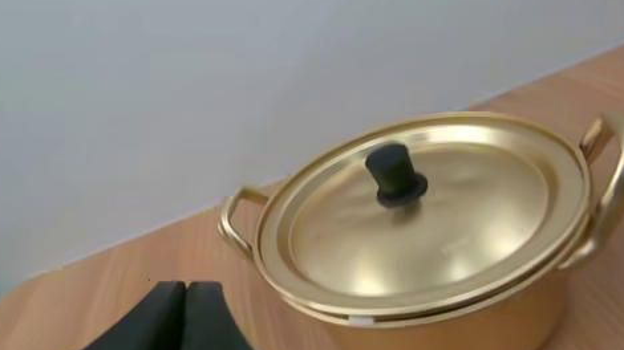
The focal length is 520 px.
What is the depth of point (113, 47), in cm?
44.8
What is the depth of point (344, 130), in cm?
49.1
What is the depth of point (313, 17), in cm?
44.2
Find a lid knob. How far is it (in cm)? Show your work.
Position in the image: (389, 167)
Edges: (381, 148), (408, 202)
Apparent size = √((408 - 381)² + (202 - 148)²) = 60 px
Actual size ≈ 3.1 cm
Depth = focal length × actual size / apparent size = 520 × 3.1 / 60 = 26.9 cm
